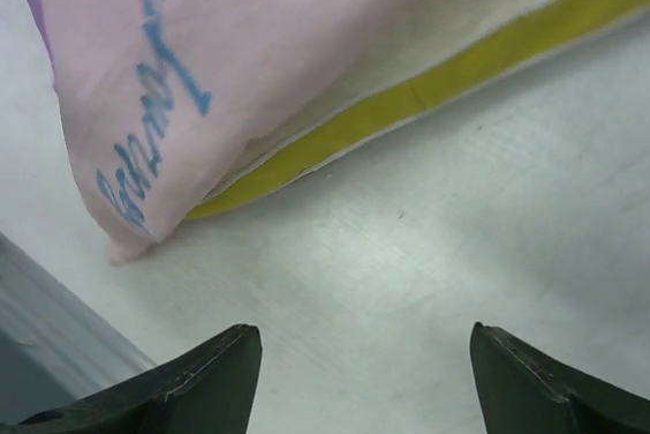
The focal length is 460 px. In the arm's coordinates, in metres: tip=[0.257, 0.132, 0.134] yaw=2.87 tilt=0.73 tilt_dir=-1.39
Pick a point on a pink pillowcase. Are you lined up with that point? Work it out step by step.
Pink pillowcase: at (169, 81)
Where the gripper would land if it went straight down: (442, 256)
Offset right in the image ≈ -0.092 m
Offset up in the image ≈ 0.085 m
Image right, in the arm's axes = (cos(yaw), sin(yaw)) = (cos(2.87), sin(2.87)) = (-0.963, 0.268)
Image up, in the arm's axes = (-sin(yaw), cos(yaw)) = (-0.268, -0.963)
Move = offset right × image right + offset up × image up = -0.092 × (-0.963, 0.268) + 0.085 × (-0.268, -0.963) = (0.066, -0.107) m
Goal = tip + move = (0.257, 0.132) + (0.066, -0.107) = (0.323, 0.025) m
Distance to move = √(0.066² + (-0.107)²) = 0.126 m
Lined up (within 0.02 m)? 0.126 ≥ 0.02, so no
